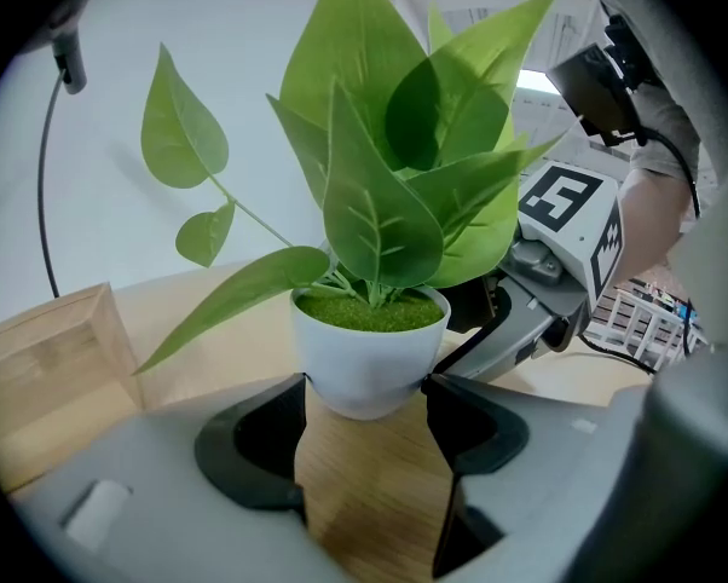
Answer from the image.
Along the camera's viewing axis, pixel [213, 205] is 39.3 centimetres out.
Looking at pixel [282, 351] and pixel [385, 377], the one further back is pixel [282, 351].
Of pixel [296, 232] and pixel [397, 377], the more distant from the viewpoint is pixel [296, 232].
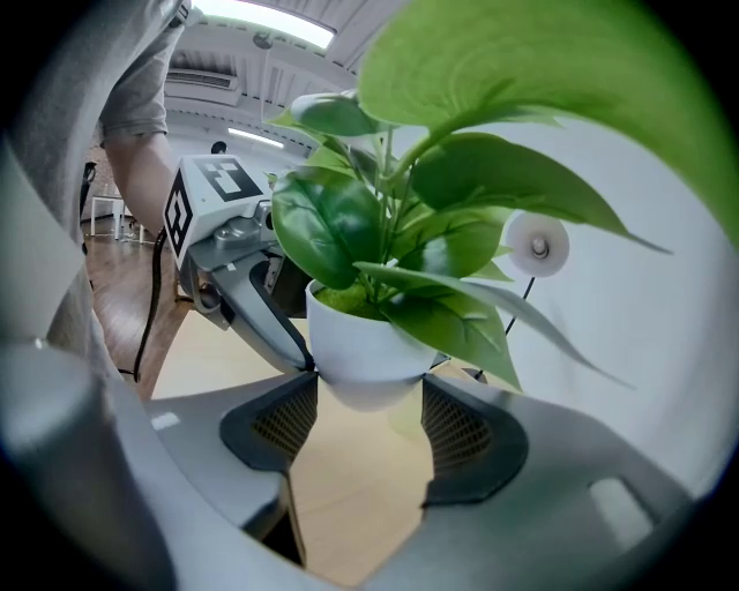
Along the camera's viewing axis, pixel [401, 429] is 27.1 centimetres out.
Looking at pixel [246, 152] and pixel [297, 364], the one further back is pixel [246, 152].
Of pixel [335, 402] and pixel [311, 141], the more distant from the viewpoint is pixel [311, 141].
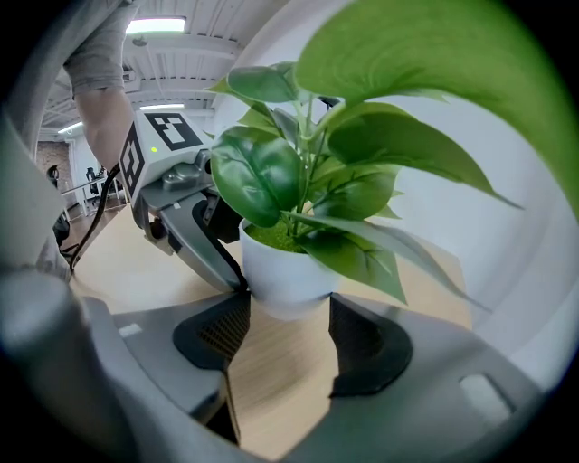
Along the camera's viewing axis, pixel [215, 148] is 6.3 centimetres out.
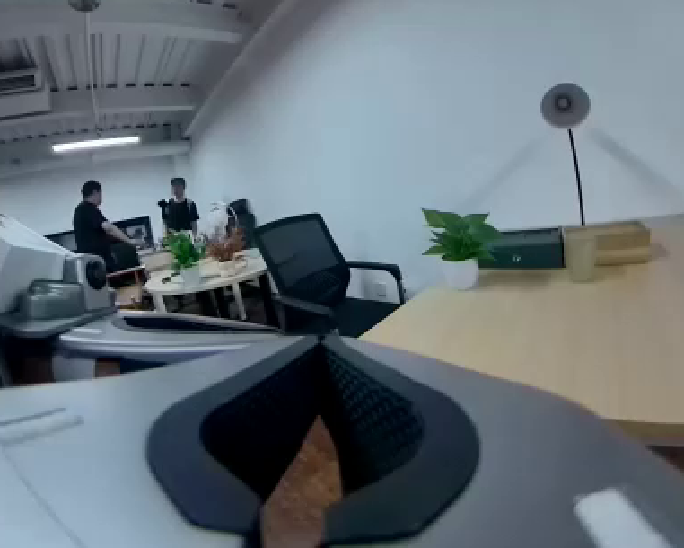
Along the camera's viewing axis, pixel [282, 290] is 121.2 centimetres out.
